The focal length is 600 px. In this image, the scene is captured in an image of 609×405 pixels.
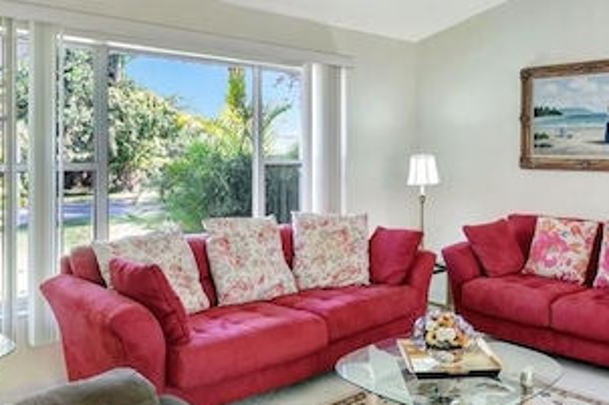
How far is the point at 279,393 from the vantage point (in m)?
3.42

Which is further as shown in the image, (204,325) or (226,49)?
(226,49)

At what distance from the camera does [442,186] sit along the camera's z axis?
5432 mm

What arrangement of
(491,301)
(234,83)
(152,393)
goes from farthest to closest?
1. (234,83)
2. (491,301)
3. (152,393)

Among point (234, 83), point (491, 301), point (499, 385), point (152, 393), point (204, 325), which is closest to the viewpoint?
point (152, 393)

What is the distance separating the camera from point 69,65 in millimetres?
3721

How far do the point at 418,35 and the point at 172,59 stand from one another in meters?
2.33

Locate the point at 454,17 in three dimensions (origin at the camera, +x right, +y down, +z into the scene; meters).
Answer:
(1.32, -1.63, 5.05)

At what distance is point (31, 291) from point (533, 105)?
3.74 metres

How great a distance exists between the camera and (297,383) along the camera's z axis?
3545 mm

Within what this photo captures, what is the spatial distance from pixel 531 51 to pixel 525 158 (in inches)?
34.3

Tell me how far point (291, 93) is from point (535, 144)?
2017mm

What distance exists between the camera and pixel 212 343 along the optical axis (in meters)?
2.93

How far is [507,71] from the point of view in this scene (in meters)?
4.81

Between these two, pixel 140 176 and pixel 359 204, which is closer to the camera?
pixel 140 176

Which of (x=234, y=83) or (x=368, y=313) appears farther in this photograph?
(x=234, y=83)

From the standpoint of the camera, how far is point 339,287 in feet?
12.8

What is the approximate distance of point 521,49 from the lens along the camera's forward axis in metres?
4.70

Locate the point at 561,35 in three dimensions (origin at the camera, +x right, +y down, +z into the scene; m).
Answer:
(2.02, -1.31, 4.42)

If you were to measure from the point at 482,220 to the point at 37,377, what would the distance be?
3485 mm

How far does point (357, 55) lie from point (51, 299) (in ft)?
10.1

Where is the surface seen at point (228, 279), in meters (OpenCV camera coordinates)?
(-0.42, 0.44, 3.61)

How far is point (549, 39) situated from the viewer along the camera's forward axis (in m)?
4.51
